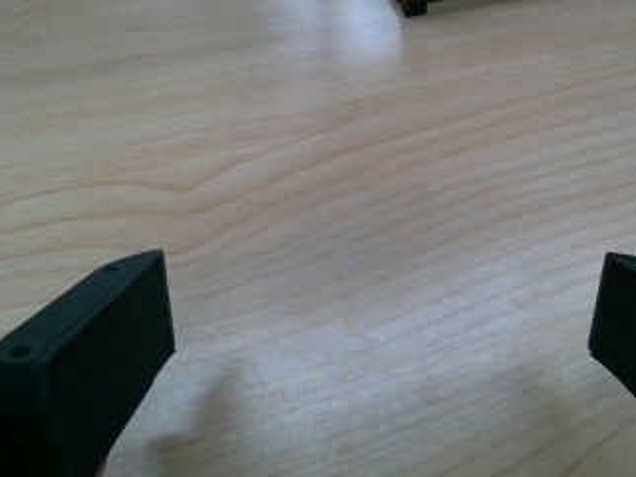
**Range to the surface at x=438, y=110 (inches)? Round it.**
approx. 6 inches

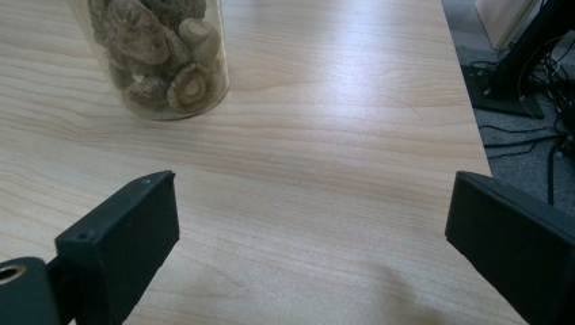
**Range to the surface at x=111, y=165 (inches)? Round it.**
approx. 5 inches

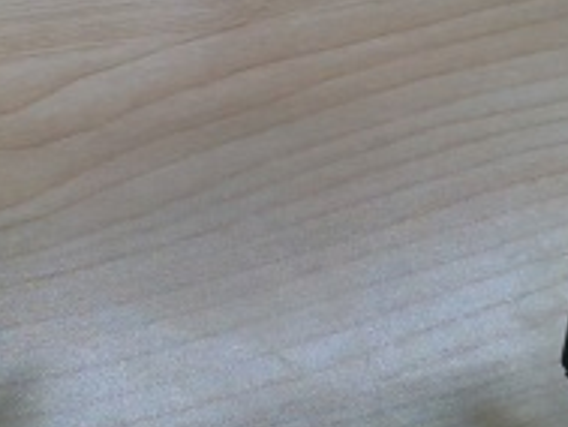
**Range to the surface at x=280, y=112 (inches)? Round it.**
approx. 5 inches

